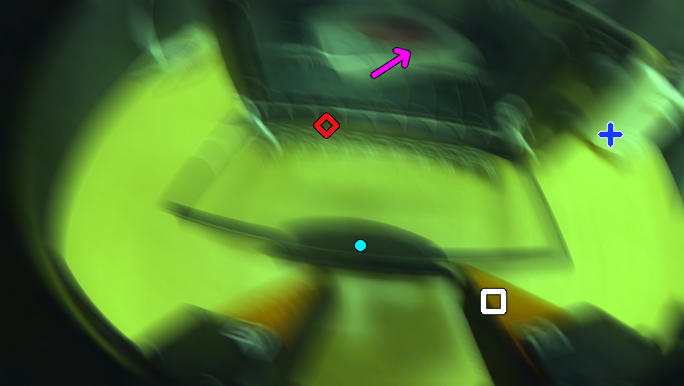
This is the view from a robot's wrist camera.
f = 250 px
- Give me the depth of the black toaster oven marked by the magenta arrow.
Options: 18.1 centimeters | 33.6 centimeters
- 18.1 centimeters
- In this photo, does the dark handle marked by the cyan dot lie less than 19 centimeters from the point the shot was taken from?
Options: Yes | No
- Yes
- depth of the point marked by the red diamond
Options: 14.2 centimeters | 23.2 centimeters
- 23.2 centimeters
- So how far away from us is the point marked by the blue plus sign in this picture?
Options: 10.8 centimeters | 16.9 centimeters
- 16.9 centimeters
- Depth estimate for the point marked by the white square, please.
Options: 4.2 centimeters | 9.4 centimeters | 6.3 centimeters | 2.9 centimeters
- 9.4 centimeters
